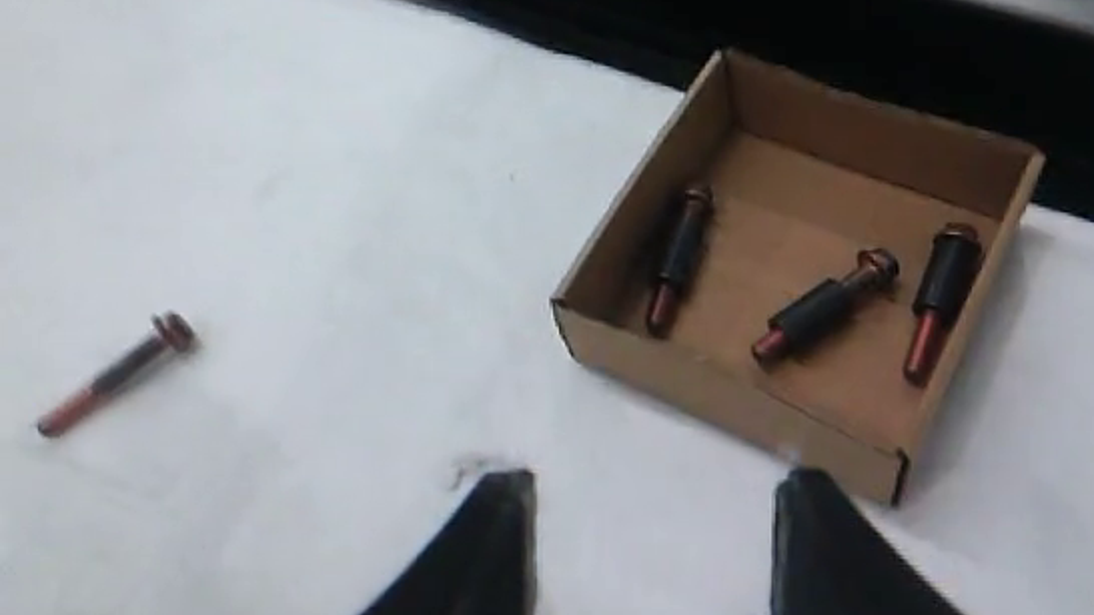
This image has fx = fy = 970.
I'm curious how wide the cardboard box seen at (822, 173) is. Use centimetres. I'd estimate 15.3cm.
What's the range from the camera to the cardboard box seen at (822, 173), in centimetres? Estimated at 47.3cm.
Please tell me the depth of the copper bolt seen at (171, 337) as seen from the camera. Use centimetres. Depth: 44.8cm.
